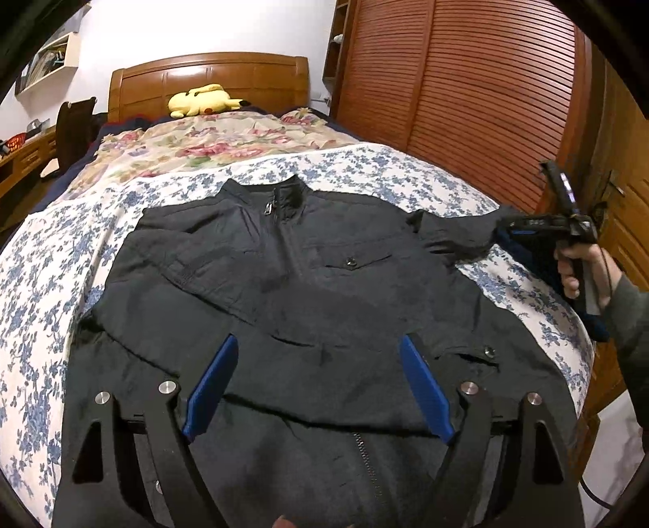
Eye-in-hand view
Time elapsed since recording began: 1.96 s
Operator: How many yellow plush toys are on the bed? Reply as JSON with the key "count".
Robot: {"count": 1}
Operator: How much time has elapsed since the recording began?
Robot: 1.96 seconds
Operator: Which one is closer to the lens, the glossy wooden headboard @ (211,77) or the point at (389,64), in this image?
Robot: The point at (389,64), I think.
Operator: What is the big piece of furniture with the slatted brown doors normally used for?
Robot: It is normally used for storing clothes and other belongings.
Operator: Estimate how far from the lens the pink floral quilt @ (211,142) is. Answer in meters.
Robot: Its depth is about 0.752 meters.
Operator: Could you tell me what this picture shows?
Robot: A dark jacket is spread out on a bed with floral covers in a bedroom, with gripper jaws in the foreground and a hand holding a black device on the right.
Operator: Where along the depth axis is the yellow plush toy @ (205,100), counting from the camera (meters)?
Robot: It's roughly 0.983 meters from the lens.
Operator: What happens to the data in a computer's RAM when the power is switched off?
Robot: It is normally lost, because RAM needs power to hold its data.
